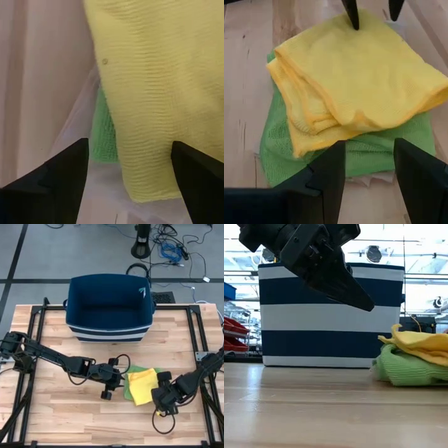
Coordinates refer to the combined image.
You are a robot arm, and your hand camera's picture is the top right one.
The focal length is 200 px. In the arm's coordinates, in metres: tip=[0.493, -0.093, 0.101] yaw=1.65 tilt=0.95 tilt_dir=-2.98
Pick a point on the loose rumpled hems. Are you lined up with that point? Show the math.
Loose rumpled hems: pixel (299, 105)
Going straight down, the gripper lands at: (377, 191)
Offset right in the image: about -0.064 m
Offset up in the image: about 0.061 m
Image right, in the arm's axes = (cos(yaw), sin(yaw)) = (cos(1.65), sin(1.65)) = (-0.079, 0.997)
Image up, in the arm's axes = (-sin(yaw), cos(yaw)) = (-0.997, -0.079)
Move = offset right * image right + offset up * image up = -0.064 * (-0.079, 0.997) + 0.061 * (-0.997, -0.079) = (-0.056, -0.069) m
New position = tip + move = (0.493, -0.093) + (-0.056, -0.069) = (0.437, -0.162) m
Distance to move = sqrt((-0.056)^2 + (-0.069)^2) = 0.089 m
Lined up (within 0.02 m)? 0.089 >= 0.02, so no
